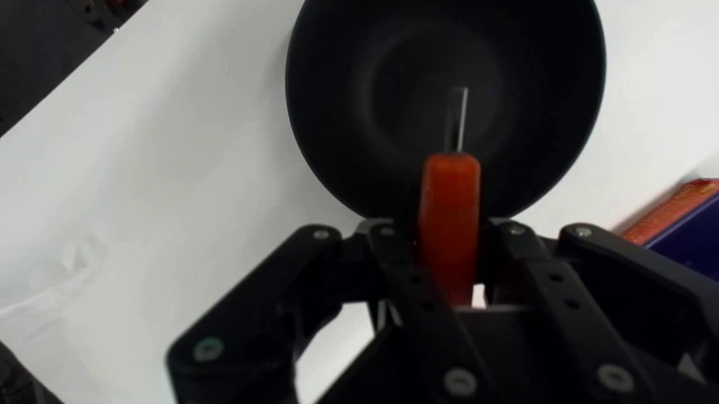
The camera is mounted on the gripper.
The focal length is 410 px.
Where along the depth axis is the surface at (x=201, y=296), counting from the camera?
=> 33.5 cm or so.
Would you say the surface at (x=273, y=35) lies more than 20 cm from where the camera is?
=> Yes.
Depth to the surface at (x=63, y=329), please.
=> About 36.0 cm from the camera.
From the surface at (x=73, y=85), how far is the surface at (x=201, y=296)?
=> About 21.3 cm, straight-line.
